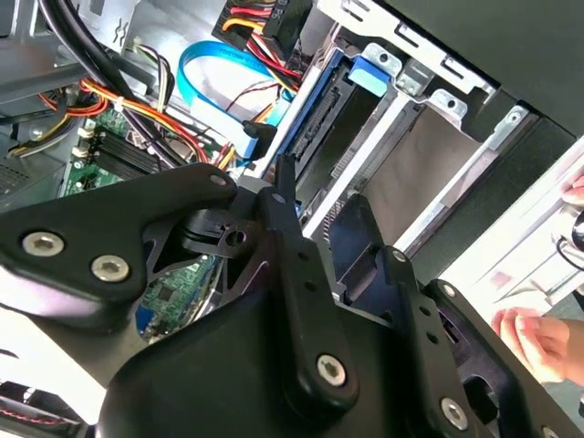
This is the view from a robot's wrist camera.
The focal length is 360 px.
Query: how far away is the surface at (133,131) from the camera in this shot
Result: 298 mm
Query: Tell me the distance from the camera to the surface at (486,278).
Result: 390 mm
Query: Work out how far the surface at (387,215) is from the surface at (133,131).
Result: 215 mm
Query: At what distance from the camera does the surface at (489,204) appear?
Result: 159 mm
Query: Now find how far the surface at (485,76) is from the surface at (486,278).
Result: 312 mm
